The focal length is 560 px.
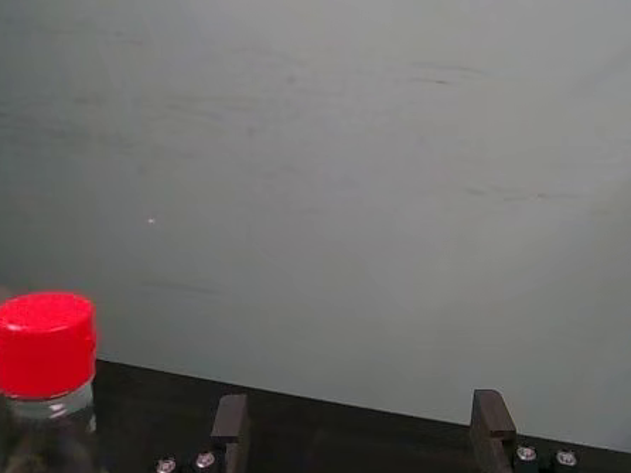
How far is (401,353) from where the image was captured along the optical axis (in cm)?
77.2

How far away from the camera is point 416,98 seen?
67.8 centimetres

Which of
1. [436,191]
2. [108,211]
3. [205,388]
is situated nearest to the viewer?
[205,388]

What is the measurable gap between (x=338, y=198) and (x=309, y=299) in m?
0.147

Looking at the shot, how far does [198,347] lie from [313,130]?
35.5cm

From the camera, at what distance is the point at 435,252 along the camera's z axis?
72.7 centimetres

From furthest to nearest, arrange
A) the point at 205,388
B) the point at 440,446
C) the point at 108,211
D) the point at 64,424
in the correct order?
1. the point at 108,211
2. the point at 205,388
3. the point at 440,446
4. the point at 64,424

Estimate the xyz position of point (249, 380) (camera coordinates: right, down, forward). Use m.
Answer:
(-0.095, 0.207, 0.818)

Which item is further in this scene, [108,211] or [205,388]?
[108,211]

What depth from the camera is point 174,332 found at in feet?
2.672

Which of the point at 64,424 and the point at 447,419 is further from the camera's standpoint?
the point at 447,419

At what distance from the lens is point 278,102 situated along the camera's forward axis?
0.704m

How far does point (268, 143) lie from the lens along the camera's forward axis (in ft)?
2.363

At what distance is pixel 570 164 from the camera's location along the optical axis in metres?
0.673

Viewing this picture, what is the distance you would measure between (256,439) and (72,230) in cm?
51.6

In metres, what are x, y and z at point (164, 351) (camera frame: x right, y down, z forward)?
(-0.220, 0.168, 0.826)

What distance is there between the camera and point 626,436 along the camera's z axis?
0.763m

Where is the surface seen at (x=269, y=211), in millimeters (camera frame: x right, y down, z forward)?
(-61, -34, 745)

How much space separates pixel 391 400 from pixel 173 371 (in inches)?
12.50

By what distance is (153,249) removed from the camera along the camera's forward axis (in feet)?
2.573

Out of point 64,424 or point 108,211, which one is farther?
point 108,211

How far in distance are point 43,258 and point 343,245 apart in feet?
1.436

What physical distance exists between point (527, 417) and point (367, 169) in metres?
0.407
